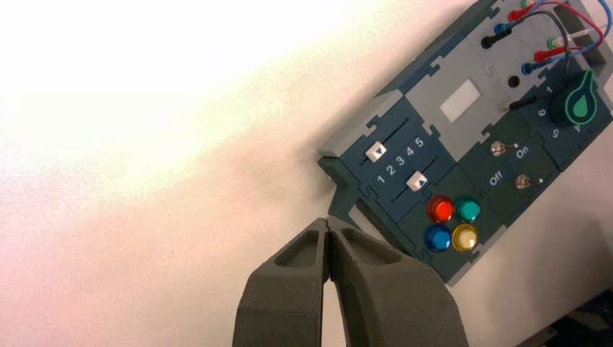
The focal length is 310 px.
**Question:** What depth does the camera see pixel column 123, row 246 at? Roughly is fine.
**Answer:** 38 cm

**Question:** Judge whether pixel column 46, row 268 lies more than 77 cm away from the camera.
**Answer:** no

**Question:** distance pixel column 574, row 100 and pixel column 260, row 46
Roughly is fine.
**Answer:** 37 cm

